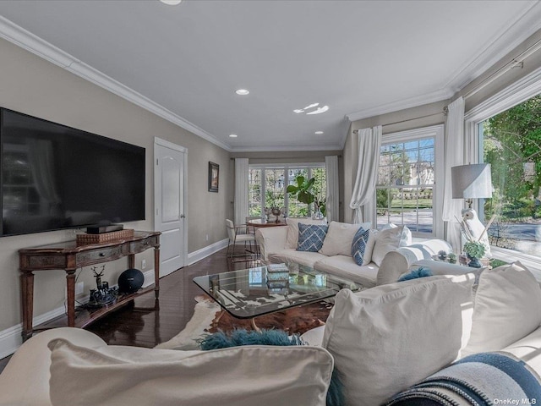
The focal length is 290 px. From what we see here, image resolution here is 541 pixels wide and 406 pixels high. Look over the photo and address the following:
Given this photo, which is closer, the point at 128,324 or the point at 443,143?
the point at 128,324

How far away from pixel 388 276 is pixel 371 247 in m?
1.34

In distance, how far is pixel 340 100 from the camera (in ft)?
13.0

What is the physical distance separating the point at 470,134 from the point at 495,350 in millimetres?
3051

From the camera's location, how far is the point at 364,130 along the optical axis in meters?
4.50

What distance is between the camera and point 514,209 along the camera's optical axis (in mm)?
2621

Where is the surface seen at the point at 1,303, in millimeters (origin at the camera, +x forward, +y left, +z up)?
(2252, 2108, -784)

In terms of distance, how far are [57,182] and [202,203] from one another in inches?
133

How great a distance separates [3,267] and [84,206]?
829 mm

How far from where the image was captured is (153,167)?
4.20m

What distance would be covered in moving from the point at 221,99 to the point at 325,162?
395 centimetres

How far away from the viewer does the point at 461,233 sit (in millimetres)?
3373

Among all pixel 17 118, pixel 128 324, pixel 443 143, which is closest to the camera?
pixel 17 118

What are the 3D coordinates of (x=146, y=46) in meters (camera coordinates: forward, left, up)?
(2.56, 1.10, 1.39)

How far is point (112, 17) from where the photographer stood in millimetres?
2160

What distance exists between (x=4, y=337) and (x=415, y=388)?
299 cm

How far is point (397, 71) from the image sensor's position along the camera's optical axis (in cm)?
309

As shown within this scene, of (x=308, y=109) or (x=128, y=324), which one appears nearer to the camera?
(x=128, y=324)

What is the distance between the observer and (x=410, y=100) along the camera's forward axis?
12.8 ft

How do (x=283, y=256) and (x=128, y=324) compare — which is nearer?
(x=128, y=324)

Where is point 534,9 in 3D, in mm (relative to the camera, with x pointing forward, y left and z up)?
(2076, -1907, 1394)

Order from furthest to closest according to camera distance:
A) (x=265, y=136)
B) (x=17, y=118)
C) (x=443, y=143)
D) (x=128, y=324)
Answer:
(x=265, y=136), (x=443, y=143), (x=128, y=324), (x=17, y=118)

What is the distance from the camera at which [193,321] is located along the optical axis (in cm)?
282
